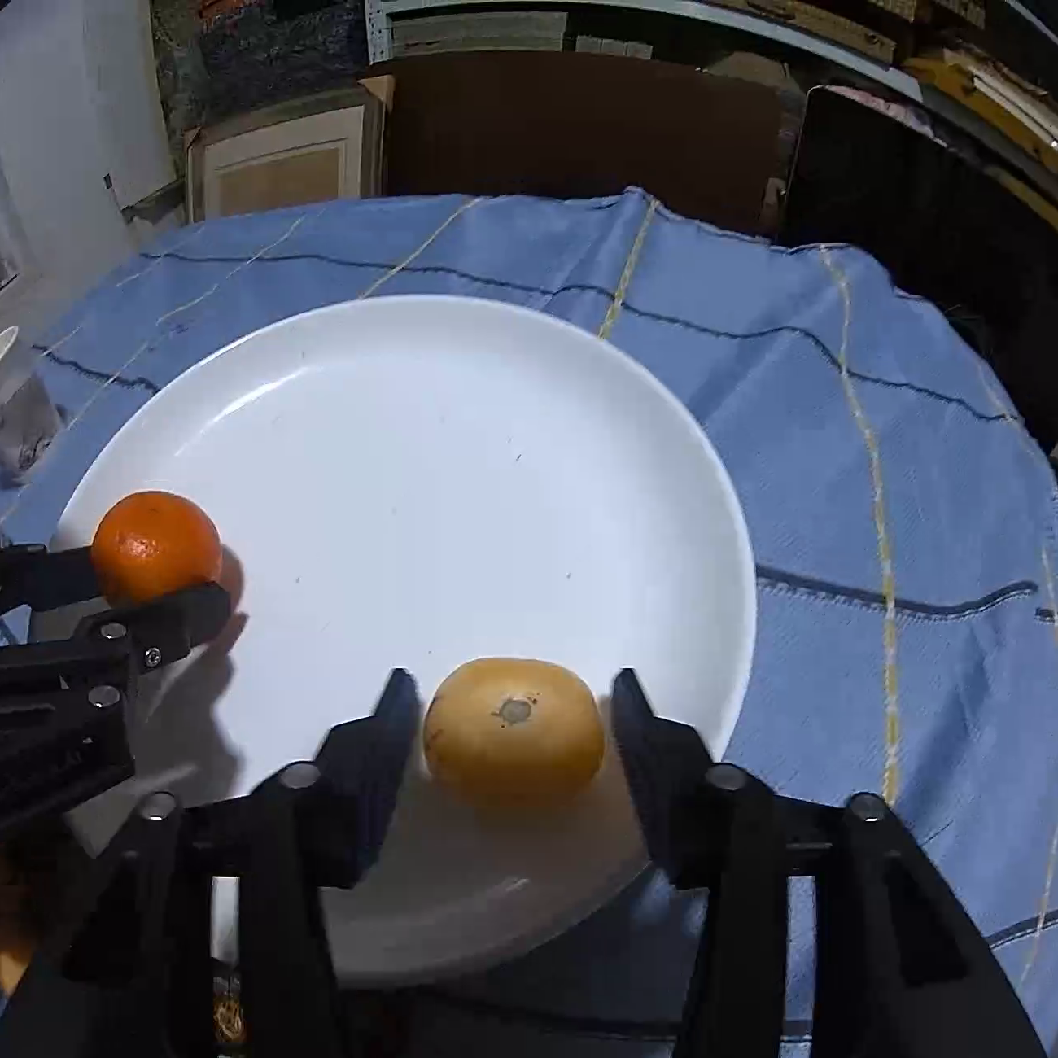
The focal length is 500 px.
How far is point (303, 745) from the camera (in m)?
0.134
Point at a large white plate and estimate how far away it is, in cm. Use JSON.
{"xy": [416, 456], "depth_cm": 19.3}
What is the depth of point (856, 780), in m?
0.130
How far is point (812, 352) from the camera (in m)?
0.235
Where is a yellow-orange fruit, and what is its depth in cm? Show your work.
Pixel: (515, 731)
Opposite edges: (422, 732), (604, 732)
Apparent size = 604 - 422 = 182 px
Physical size: about 4.1 cm
Depth = focal length * physical size / apparent size = 500 * 4.1 / 182 = 11.3 cm
